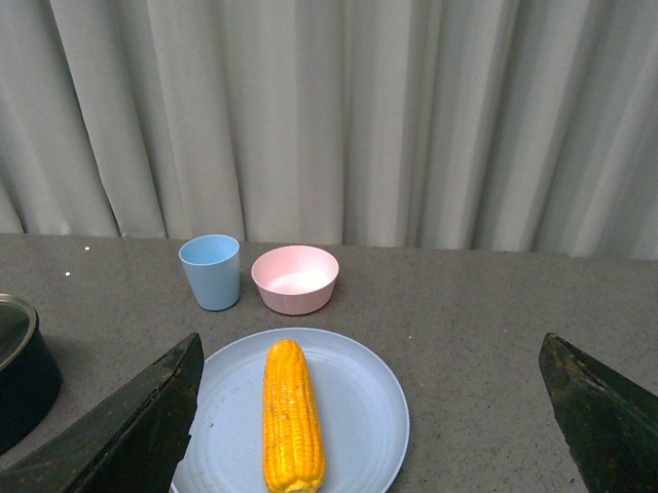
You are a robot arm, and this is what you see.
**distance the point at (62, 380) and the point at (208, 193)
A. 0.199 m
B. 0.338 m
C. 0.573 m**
B

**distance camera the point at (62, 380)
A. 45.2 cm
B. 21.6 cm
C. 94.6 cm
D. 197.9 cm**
A

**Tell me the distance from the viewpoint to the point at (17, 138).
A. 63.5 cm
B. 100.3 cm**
A

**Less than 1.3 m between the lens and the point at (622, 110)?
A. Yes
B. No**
A

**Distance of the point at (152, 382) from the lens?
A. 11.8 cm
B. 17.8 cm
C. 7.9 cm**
C

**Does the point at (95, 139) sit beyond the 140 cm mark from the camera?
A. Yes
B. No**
B

